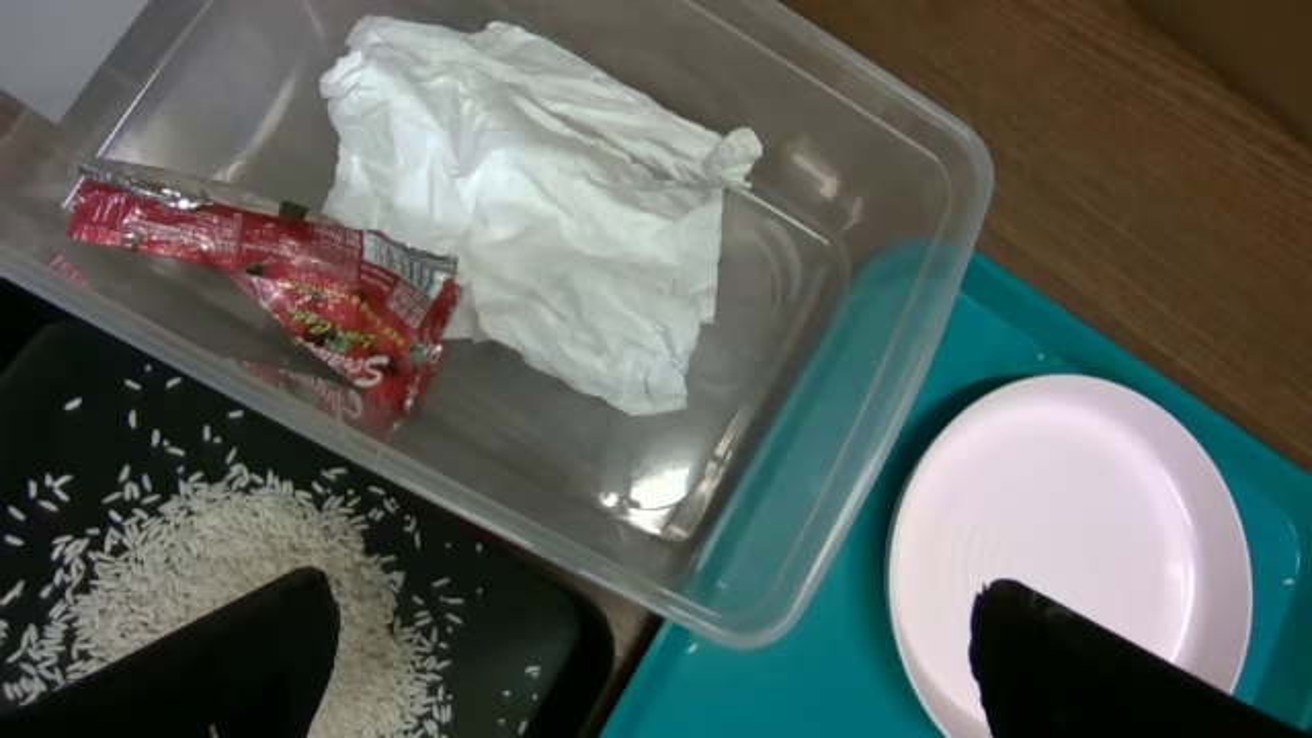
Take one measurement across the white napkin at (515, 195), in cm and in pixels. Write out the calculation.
Actual size ≈ 16.4 cm
Opposite edges: (330, 116), (715, 280)
Size in the image = √((715 − 330)² + (280 − 116)²) = 418 px
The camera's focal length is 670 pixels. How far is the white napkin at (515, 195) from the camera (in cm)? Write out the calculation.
Distance = focal length × actual size ÷ size in the image = 670 × 16.4 ÷ 418 = 26.3 cm
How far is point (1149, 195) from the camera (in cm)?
35.8
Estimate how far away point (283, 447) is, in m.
0.268
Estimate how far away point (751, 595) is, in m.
0.211
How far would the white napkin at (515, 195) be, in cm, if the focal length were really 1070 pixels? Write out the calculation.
Distance = focal length × actual size ÷ size in the image = 1070 × 16.4 ÷ 418 = 42.0 cm
